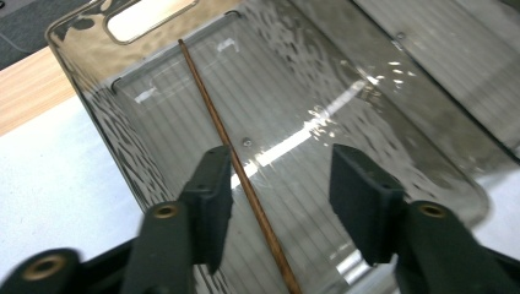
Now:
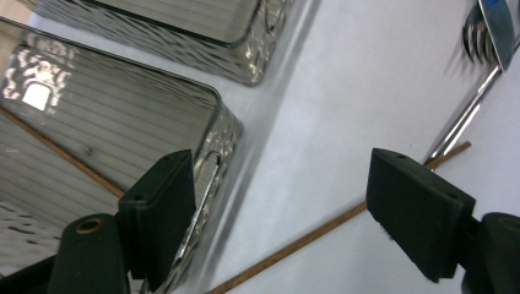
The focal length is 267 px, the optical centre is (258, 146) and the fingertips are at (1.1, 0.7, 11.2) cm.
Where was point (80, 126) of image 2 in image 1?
[250, 114]
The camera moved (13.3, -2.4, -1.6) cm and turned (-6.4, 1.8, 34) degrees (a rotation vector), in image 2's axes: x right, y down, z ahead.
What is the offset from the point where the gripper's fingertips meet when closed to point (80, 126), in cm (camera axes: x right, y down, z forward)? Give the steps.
Match in image 1: (250, 114)
Lens distortion: small
Corrected for the turn = (250, 114) rotated by (6.4, -1.8, -34) degrees = (216, 98)
Parallax in x = 216 − 80 = 136 px
Pixels from centre = 216 − 258 = -42 px
Depth = (focal length × move right − pixels from centre × move ahead) / parallax = (267 × 13.3 − (-42) × (-1.6)) / 136 = (3551.1 − 67.2) / 136 = 3483.9 / 136 = 25.6 cm
Right of the camera ≈ -17.3 cm
Down from the camera ≈ -1.9 cm
Offset = (right, down, depth) − fingertips = (-17.3, -1.9, 25.6) − (1.1, 0.7, 11.2) = (-18.4, -2.6, 14.4) cm
Would the fingertips close on that exact spot? no
